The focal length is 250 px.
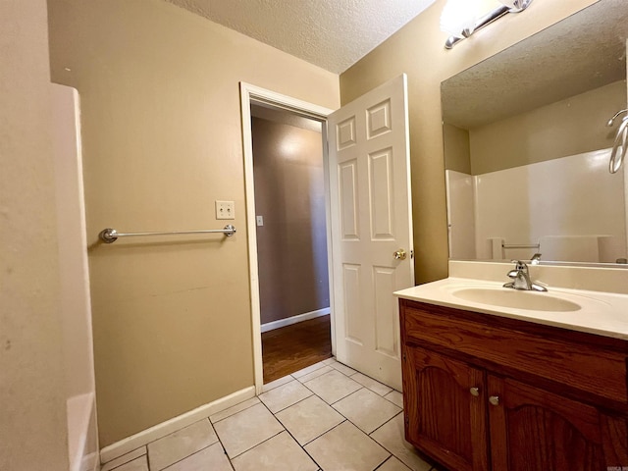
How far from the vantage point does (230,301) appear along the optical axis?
1.50 m

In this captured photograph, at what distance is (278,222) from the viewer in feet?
9.22

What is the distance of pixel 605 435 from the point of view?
0.63m

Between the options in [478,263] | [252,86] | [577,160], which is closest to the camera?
[577,160]

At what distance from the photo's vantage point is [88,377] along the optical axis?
1111 mm

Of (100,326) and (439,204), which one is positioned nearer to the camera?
(100,326)

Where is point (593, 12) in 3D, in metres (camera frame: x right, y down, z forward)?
(1.11, -0.89, 1.00)

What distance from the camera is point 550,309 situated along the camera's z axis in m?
0.98

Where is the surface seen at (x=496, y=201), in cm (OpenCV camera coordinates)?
(94, -18, 130)

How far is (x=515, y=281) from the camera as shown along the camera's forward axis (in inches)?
42.7

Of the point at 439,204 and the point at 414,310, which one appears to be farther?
the point at 439,204

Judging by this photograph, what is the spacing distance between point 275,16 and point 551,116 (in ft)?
4.97

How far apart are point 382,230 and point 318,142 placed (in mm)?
1910

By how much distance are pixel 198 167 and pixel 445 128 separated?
142 centimetres

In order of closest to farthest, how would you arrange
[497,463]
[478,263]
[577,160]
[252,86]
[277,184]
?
[497,463]
[577,160]
[478,263]
[252,86]
[277,184]

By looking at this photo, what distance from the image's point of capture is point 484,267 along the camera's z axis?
4.23 feet

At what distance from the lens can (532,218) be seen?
1.17 metres

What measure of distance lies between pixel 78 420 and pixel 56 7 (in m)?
1.73

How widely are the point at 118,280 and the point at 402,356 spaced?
1.37m

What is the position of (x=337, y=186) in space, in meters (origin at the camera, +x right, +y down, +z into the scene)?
(0.17, -0.36, 1.88)

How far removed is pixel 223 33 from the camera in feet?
4.95

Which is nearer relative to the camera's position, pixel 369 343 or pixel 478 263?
pixel 478 263

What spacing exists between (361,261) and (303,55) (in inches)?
59.5
